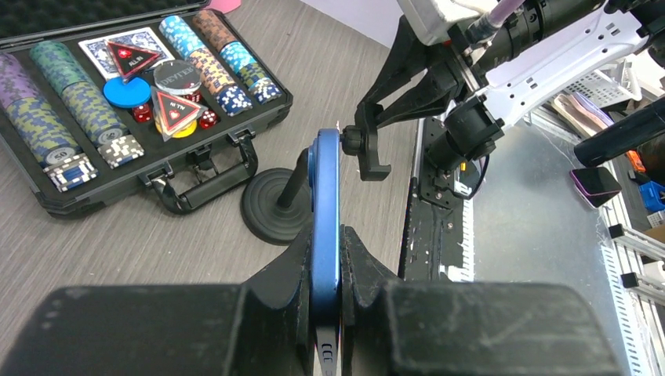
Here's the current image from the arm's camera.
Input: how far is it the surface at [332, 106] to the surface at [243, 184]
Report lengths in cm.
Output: around 23.1 centimeters
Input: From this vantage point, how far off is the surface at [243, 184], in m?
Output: around 0.478 meters
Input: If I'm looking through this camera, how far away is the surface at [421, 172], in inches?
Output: around 24.0 inches
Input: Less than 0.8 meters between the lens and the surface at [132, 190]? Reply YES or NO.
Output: YES
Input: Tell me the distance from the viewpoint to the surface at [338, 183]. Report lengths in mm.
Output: around 105 millimeters
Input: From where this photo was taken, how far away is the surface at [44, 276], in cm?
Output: around 34.9 centimeters
